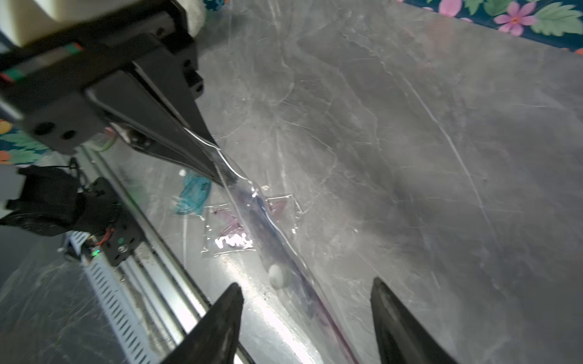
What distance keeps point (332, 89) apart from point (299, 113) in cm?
8.5

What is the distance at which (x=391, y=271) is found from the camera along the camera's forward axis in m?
0.301

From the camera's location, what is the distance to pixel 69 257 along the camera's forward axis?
1.351ft

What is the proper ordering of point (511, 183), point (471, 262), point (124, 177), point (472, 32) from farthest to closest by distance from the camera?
point (124, 177), point (472, 32), point (511, 183), point (471, 262)

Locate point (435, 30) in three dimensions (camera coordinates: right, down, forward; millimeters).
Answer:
(288, -295, 437)

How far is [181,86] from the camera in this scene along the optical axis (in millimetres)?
113

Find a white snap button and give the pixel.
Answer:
[277, 279]

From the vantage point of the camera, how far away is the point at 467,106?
0.364 metres

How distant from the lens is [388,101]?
398 millimetres

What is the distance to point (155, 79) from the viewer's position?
106 millimetres

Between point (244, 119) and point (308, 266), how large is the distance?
0.317m

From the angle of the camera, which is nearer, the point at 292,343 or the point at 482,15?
the point at 292,343

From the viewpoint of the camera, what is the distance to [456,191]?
12.62 inches

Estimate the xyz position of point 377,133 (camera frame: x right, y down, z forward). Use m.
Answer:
(0.143, -0.076, 0.380)

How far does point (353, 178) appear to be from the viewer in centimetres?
36.0

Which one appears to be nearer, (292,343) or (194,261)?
(292,343)

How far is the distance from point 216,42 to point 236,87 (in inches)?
7.31

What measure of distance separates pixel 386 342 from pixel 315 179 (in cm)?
29.9
